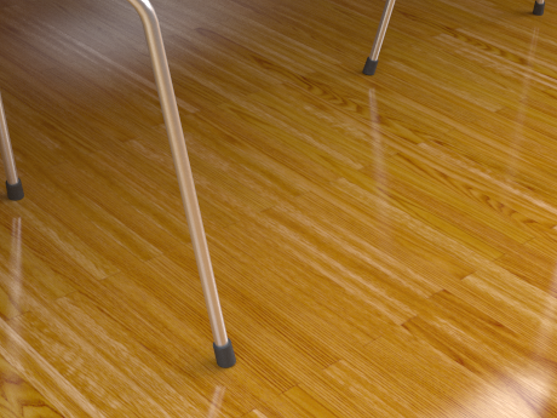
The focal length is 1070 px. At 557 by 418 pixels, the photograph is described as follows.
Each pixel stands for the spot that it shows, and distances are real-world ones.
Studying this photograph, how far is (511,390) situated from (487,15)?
3.07 feet

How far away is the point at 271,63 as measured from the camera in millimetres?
1534

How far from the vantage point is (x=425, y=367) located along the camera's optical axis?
0.98 m

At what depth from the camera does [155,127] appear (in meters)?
1.35

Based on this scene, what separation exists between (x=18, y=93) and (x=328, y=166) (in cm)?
43

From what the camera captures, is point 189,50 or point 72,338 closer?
point 72,338

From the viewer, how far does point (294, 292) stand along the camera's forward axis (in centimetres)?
106

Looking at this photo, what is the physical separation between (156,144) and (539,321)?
517 mm

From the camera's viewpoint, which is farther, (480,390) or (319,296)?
(319,296)

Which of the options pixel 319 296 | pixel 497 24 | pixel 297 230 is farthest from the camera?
pixel 497 24

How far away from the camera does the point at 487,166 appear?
4.28 ft

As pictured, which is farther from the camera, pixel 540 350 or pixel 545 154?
pixel 545 154

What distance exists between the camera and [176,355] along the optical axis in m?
0.97

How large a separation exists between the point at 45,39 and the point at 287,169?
0.50m

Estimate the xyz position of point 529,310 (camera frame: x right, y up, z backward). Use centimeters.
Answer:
(25, -10, -106)

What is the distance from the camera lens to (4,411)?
90cm

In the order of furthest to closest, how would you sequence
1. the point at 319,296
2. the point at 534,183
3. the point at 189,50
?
the point at 189,50, the point at 534,183, the point at 319,296

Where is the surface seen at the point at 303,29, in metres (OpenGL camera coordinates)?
(0.04, 0.28, -1.65)

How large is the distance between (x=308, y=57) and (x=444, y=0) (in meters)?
0.36

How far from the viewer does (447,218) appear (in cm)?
120

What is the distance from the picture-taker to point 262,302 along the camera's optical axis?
41.3 inches

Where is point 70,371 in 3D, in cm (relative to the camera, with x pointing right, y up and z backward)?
(-18, -14, -95)

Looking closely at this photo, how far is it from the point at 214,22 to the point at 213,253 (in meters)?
0.64
